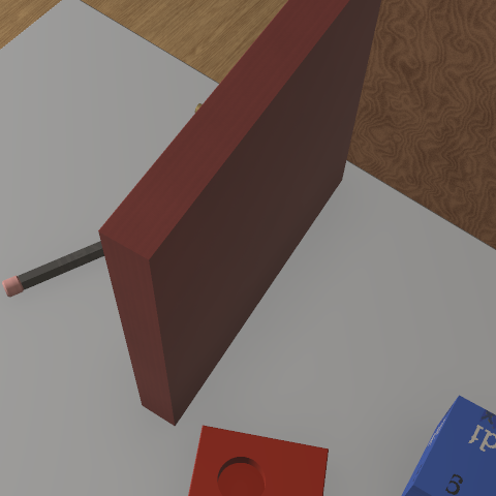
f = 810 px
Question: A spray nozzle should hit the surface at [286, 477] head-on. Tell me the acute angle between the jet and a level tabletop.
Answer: 90 deg.

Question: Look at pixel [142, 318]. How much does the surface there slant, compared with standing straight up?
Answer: 0 deg.

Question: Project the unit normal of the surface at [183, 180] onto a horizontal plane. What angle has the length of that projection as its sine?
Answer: 0 deg.

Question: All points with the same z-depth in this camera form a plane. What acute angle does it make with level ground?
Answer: 31 deg.

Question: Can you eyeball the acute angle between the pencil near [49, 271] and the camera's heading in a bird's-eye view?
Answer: 60 deg.

